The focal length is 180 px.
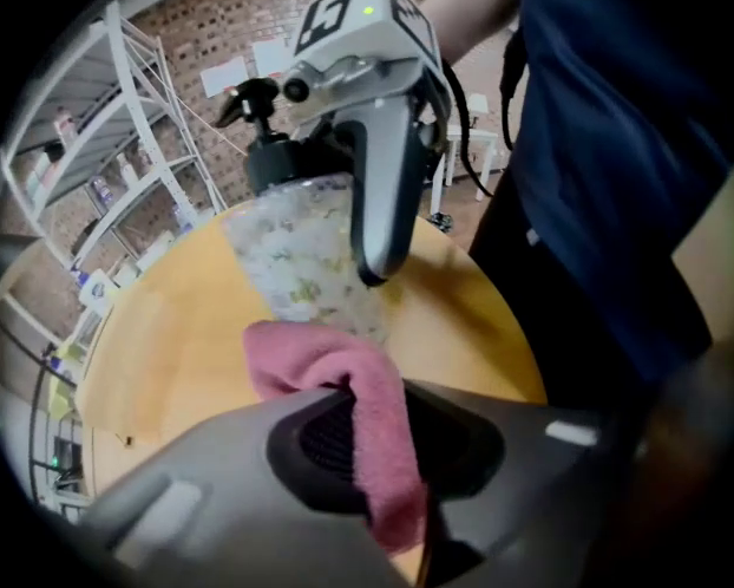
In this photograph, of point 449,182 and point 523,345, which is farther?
point 449,182

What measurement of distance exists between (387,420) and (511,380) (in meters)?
0.120

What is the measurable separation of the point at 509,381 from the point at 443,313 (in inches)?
3.32

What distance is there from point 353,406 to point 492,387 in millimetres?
115

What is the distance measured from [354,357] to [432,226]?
0.222 metres

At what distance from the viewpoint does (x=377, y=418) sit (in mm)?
69

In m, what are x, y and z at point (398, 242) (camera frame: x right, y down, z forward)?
(0.013, -0.022, 0.072)

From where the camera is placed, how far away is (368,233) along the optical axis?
70 millimetres

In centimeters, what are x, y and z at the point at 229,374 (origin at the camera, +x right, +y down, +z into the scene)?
(-14.0, 8.2, 14.7)

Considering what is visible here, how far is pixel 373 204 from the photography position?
0.224ft

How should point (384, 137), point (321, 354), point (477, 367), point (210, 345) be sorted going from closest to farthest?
point (384, 137) < point (321, 354) < point (477, 367) < point (210, 345)

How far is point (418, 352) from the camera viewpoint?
0.468 ft

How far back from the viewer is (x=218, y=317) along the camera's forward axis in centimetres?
19.2

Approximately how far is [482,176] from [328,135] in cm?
217.1

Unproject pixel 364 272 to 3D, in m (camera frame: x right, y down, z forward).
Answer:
(-0.001, -0.009, 0.076)

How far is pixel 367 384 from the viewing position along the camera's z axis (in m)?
0.080

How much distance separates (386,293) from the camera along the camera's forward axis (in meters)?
0.182

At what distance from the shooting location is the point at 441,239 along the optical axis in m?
0.220

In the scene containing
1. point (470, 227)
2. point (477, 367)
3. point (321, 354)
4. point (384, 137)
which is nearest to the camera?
point (384, 137)

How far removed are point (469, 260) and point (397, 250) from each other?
0.163m

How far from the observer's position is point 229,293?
215 mm

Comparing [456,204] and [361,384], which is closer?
[361,384]
